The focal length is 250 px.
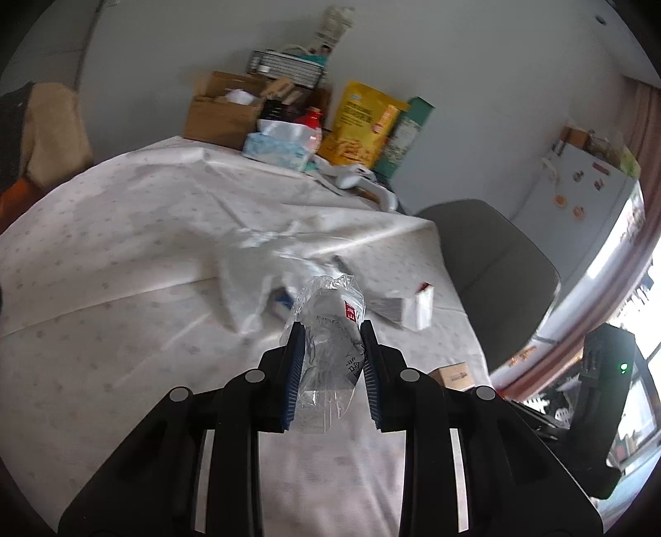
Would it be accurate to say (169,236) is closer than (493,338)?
Yes

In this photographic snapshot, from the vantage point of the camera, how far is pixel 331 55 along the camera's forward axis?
72.7 cm

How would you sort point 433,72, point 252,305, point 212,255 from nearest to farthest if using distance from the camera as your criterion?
point 252,305 < point 212,255 < point 433,72

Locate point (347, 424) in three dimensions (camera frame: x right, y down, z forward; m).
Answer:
(0.013, 0.128, 0.174)

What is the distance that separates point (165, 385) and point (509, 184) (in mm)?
1387

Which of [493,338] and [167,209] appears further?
[493,338]

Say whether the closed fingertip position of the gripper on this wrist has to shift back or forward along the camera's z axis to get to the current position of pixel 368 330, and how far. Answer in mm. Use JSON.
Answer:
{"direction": "back", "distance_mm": 21}

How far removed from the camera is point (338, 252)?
0.361 meters

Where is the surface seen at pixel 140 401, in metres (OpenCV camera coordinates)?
(-0.130, 0.093, 0.118)

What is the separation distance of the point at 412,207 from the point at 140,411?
3.813 feet

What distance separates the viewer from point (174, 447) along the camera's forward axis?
0.041 m

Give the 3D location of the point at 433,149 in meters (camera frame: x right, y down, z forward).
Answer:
(0.438, -0.489, 0.938)

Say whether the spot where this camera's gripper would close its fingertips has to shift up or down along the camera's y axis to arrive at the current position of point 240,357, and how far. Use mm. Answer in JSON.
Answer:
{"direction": "down", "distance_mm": 40}

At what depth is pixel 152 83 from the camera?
0.722 metres

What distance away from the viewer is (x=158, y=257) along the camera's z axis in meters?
0.212

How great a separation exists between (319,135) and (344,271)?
20.03 inches

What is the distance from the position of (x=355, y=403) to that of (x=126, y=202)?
357 millimetres

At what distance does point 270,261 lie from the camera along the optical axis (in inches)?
8.49

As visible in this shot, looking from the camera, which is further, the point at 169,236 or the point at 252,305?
the point at 169,236

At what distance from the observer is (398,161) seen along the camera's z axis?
910mm

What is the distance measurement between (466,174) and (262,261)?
1102 millimetres

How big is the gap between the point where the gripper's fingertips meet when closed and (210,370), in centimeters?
10.6

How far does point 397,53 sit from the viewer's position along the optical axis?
711mm

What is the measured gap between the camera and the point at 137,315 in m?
0.163

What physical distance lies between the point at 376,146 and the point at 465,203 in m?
0.340

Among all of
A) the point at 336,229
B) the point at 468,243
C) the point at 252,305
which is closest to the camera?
the point at 252,305

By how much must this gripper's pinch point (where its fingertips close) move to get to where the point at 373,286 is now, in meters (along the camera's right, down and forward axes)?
(0.057, -0.006, 0.203)
